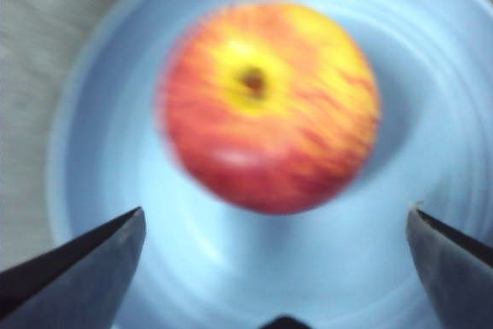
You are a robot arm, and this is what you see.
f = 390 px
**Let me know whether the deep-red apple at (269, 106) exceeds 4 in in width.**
no

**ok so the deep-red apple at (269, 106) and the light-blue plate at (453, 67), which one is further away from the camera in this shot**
light-blue plate

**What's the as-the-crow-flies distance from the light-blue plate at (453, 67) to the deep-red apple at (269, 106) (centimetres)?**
10

